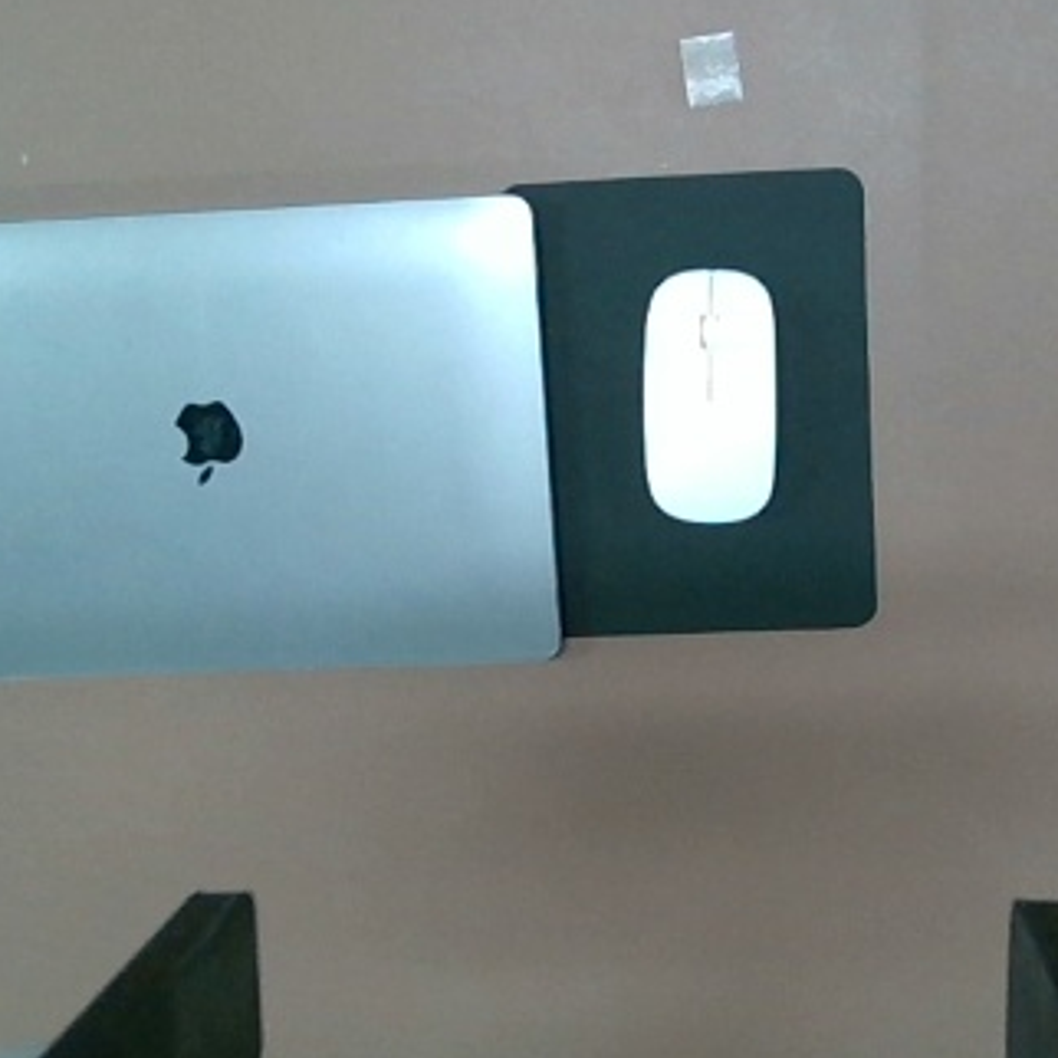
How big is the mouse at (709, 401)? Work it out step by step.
Physical span ≈ 11.3 cm
Edge pixels: (709, 271), (709, 524)
Apparent span = 524 - 271 = 253 px
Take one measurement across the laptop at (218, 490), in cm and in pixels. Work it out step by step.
Physical span ≈ 20.6 cm
Edge pixels: (204, 215), (228, 668)
Apparent span = √((228 - 204)² + (668 - 215)²) = 454 px
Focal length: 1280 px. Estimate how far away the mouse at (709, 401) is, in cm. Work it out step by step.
Depth = focal length × physical span / apparent span = 1280 × 11.3 / 253 = 57.2 cm
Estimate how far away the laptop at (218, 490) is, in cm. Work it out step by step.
Depth = focal length × physical span / apparent span = 1280 × 20.6 / 454 = 58.1 cm
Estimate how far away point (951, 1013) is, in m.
0.606
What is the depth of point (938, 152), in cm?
55.6
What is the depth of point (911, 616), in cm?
58.2
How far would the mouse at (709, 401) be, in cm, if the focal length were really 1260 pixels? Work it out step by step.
Depth = focal length × physical span / apparent span = 1260 × 11.3 / 253 = 56.3 cm
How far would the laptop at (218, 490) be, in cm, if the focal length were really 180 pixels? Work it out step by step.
Depth = focal length × physical span / apparent span = 180 × 20.6 / 454 = 8.2 cm
